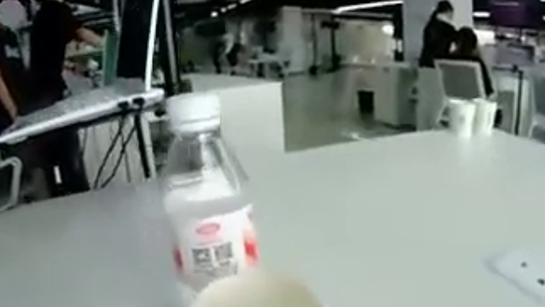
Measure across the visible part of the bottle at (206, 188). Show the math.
True span ≈ 5.1 cm
Edges: (162, 197), (244, 182)
Apparent span = √((244 - 162)² + (197 - 182)²) = 83 px
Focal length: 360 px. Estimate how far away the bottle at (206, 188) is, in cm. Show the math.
Depth = focal length × true span / apparent span = 360 × 5.1 / 83 = 22.1 cm
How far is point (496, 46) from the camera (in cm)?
260.1
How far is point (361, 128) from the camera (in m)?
4.08
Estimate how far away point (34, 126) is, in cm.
44.2
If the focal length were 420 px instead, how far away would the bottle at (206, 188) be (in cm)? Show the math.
Depth = focal length × true span / apparent span = 420 × 5.1 / 83 = 25.8 cm
